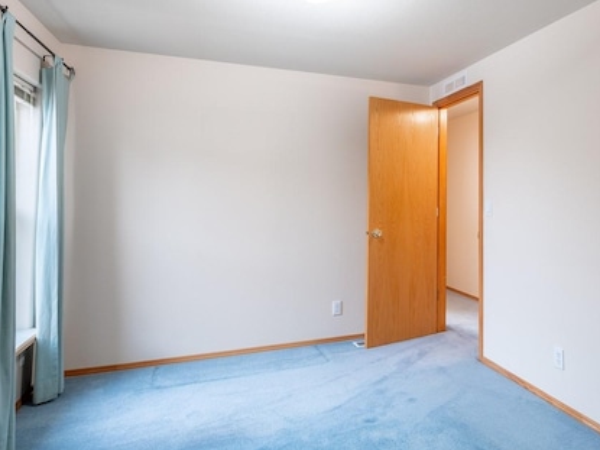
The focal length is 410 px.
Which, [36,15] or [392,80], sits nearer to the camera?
[36,15]

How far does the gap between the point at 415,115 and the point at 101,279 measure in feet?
9.43

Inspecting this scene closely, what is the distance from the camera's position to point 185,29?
2.77 meters

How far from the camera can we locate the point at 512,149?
2706mm

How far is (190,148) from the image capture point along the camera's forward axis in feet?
10.9

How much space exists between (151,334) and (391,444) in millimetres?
2054

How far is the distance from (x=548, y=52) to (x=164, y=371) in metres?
3.46

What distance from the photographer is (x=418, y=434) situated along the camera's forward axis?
6.91 feet

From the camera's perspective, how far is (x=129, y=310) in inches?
129

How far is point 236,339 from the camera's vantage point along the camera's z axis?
11.3 feet

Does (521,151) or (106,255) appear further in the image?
(106,255)

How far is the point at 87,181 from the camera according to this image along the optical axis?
3208mm

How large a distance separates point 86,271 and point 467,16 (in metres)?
3.13

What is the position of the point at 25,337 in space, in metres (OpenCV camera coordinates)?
(-1.62, 0.68, 2.72)

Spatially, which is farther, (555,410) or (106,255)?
(106,255)

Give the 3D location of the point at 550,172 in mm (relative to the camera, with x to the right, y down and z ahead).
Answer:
(1591, -330, 2373)

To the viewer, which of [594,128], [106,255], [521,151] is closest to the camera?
[594,128]

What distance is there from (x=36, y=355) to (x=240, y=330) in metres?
1.33

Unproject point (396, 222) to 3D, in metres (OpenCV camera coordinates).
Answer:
(0.88, -0.03, 3.51)

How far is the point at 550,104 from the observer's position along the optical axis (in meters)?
2.36

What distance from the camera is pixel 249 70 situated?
11.2 ft

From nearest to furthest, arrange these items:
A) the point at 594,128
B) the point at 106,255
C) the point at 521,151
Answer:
the point at 594,128, the point at 521,151, the point at 106,255

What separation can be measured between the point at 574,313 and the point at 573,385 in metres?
0.43
